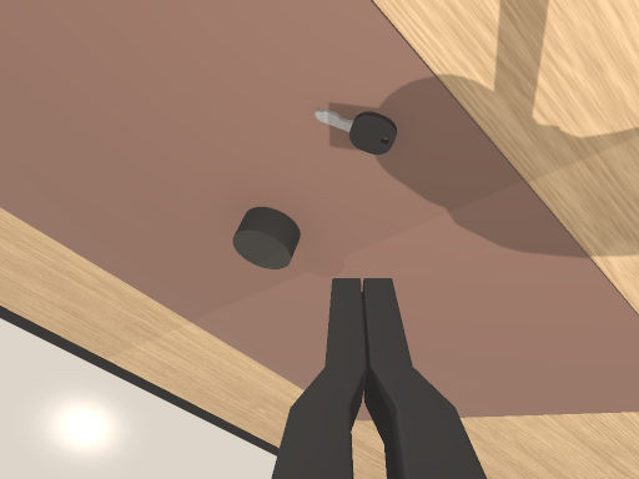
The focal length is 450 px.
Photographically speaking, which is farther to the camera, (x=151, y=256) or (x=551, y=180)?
(x=151, y=256)

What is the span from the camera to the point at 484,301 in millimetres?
305

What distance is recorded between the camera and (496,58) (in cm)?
18.0

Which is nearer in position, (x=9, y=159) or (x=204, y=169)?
(x=204, y=169)

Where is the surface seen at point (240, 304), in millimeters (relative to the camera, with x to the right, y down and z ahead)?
(-74, 61, 419)

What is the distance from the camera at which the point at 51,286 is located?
0.530 m

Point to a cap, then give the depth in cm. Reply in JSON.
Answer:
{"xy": [266, 237], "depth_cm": 28.3}

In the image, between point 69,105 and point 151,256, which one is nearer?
point 69,105

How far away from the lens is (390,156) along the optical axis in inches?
9.12

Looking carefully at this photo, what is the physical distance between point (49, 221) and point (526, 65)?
394 mm

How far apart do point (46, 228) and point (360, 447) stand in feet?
1.765

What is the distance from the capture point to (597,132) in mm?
192

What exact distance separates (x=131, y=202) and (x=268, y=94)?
0.168 m

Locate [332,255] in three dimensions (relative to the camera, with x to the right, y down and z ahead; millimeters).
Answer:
(9, 11, 314)

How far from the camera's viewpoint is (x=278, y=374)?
53.8 centimetres

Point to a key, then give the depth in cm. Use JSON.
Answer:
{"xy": [363, 130], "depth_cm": 21.9}

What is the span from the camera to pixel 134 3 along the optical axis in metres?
0.205

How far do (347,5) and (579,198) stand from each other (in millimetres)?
145

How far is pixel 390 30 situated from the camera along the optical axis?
7.14 inches
